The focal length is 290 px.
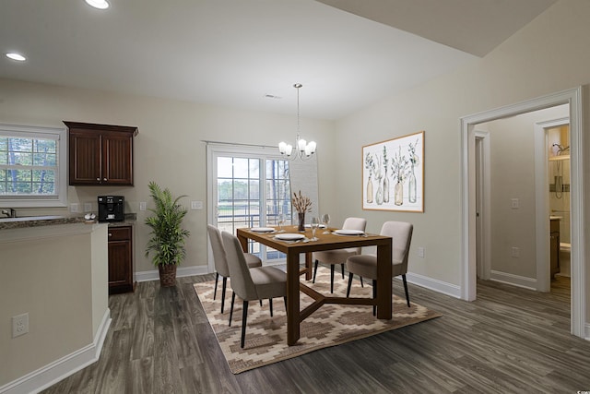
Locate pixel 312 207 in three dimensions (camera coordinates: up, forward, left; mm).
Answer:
(-190, 5465, -336)

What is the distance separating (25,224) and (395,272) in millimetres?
2978

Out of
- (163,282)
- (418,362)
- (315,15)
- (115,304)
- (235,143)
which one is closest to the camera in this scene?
(418,362)

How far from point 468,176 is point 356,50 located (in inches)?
75.5

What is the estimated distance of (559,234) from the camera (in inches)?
170

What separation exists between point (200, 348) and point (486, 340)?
2348mm

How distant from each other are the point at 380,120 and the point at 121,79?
368 centimetres

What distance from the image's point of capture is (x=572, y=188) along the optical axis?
2.51 meters

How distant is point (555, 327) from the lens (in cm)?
267

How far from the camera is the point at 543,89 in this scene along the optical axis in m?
2.73

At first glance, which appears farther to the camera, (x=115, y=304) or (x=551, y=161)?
(x=551, y=161)

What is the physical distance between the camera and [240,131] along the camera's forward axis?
4.91 m

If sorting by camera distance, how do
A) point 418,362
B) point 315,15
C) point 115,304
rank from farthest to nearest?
point 115,304
point 315,15
point 418,362

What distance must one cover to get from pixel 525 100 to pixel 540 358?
229cm

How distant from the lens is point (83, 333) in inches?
83.0

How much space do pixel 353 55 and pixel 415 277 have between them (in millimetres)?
2959

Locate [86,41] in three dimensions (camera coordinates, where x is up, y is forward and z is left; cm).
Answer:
(150, 282, 202)

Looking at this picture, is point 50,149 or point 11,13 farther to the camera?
point 50,149

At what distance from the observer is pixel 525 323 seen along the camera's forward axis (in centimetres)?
276

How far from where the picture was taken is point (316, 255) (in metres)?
3.77

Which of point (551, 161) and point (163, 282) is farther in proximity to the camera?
point (551, 161)

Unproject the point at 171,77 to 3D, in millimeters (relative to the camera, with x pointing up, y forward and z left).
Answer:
(1507, 3703, 1572)

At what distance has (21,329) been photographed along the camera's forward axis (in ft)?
5.83
